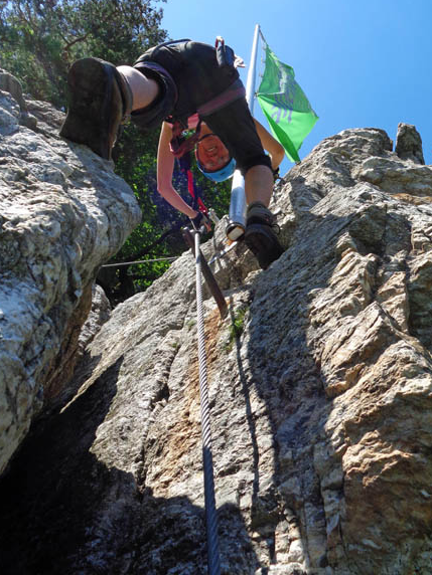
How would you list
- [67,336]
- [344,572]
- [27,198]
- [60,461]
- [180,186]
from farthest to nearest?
[180,186], [67,336], [60,461], [27,198], [344,572]

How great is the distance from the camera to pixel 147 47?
13.4 m

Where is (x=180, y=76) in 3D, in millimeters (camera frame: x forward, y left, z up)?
(3404, 281, 1684)

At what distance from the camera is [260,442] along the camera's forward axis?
1.98m

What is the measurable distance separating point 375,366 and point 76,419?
2199 mm

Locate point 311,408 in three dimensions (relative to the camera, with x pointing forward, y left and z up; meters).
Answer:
(1.94, -0.42, -0.53)

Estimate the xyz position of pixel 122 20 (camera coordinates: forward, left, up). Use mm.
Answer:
(12913, 2856, 8154)

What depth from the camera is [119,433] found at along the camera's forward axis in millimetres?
2605

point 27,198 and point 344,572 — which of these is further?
point 27,198

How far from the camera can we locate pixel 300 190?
13.8ft

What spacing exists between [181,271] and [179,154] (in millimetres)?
1297

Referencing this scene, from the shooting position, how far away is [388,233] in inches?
109

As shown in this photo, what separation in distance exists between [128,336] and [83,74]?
8.15ft

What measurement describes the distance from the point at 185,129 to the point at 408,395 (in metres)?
2.85

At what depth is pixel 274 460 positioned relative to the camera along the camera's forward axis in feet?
6.08

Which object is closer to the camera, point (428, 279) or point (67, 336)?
point (428, 279)

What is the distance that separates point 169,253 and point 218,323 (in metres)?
9.10

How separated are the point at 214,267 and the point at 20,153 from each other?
217 centimetres

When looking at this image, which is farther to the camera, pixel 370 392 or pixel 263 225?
pixel 263 225

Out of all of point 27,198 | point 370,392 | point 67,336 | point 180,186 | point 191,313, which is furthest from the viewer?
point 180,186

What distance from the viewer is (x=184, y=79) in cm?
342

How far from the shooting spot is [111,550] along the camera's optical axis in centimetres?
185

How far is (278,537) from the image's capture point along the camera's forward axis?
1.60 m
